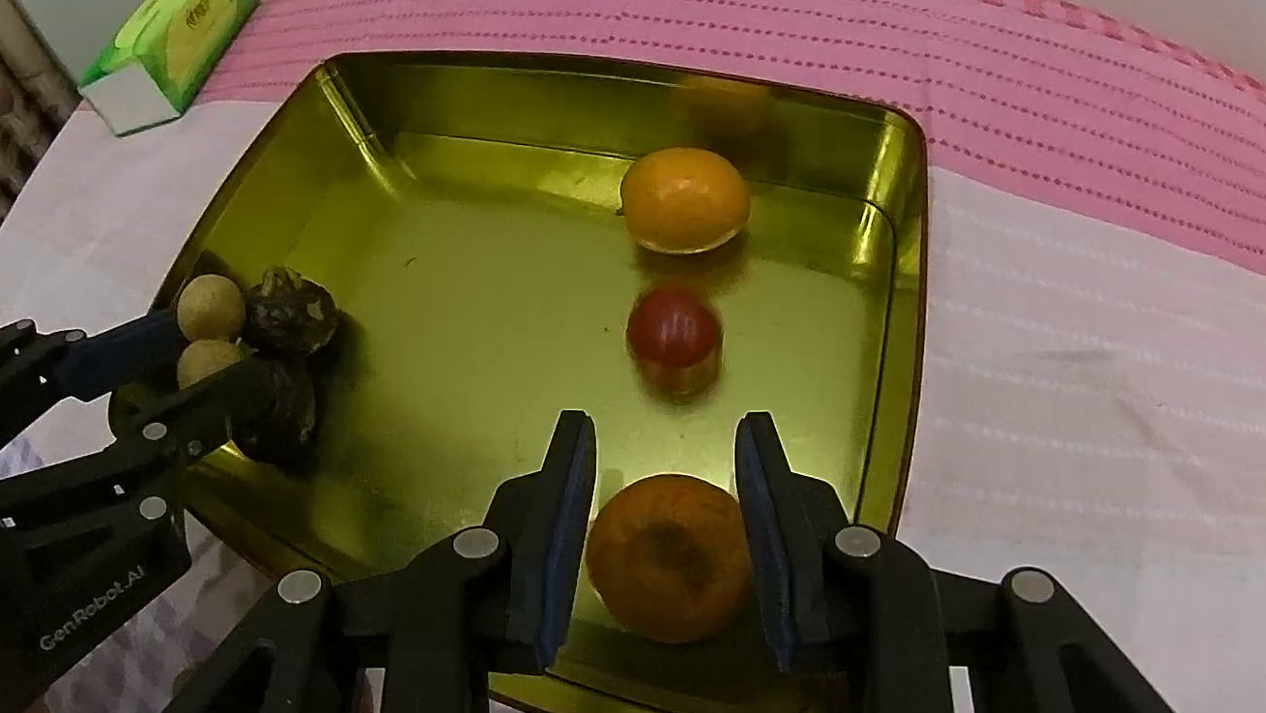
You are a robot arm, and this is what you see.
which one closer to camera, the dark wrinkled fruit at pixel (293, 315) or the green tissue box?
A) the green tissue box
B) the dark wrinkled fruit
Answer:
B
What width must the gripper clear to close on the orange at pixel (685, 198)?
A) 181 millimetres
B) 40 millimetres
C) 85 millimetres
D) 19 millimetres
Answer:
B
